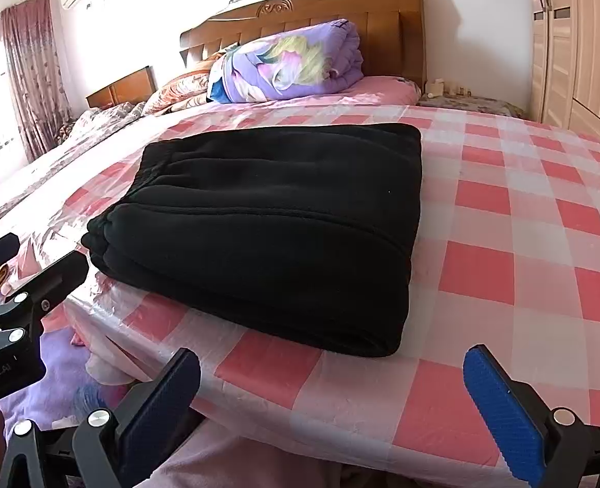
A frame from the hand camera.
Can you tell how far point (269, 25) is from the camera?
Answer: Around 167.4 centimetres
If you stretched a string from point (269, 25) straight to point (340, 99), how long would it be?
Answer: Around 103.4 centimetres
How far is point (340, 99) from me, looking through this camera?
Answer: Around 115.9 centimetres
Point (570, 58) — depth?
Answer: Around 63.2 centimetres
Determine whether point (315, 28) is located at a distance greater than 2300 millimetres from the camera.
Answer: No
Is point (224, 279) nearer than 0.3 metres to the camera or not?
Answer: Yes
